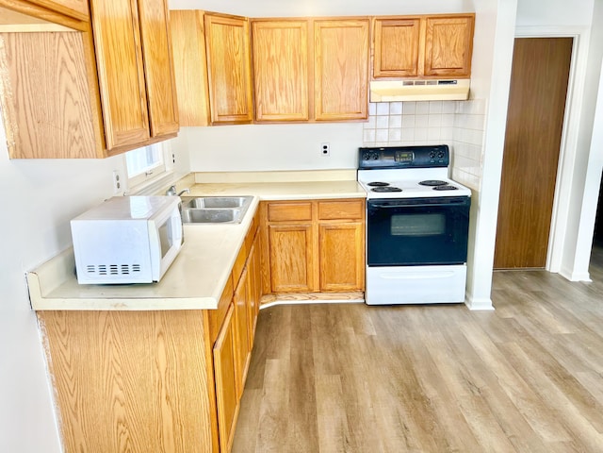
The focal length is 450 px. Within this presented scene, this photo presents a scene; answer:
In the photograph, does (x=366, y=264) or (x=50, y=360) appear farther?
(x=366, y=264)

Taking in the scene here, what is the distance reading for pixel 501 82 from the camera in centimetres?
307

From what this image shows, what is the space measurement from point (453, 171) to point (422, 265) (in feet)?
3.04

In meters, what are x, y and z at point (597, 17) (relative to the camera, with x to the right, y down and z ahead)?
(2.38, -1.67, 3.61)

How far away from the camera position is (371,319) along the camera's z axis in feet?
10.9

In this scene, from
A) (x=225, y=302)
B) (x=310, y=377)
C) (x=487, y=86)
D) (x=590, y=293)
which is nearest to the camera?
(x=225, y=302)

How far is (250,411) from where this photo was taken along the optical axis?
91.9 inches

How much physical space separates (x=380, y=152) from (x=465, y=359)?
1784mm

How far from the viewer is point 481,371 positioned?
8.68 ft

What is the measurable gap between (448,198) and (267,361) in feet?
5.72

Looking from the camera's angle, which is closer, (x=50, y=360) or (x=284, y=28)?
(x=50, y=360)

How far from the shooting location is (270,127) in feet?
12.5

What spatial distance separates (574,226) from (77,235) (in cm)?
397

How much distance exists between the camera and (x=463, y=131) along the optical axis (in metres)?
3.60

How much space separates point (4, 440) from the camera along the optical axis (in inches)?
55.5

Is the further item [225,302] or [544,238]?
[544,238]

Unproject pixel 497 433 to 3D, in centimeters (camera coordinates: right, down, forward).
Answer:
(93, 99, 214)

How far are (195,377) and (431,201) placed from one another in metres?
2.25

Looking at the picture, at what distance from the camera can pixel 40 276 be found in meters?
1.56

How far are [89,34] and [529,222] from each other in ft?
12.9

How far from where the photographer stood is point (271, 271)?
3.52 m

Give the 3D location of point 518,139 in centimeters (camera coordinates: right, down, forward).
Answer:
(192, -77, 396)

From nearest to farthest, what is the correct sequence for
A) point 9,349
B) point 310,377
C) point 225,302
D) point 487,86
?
point 9,349 < point 225,302 < point 310,377 < point 487,86
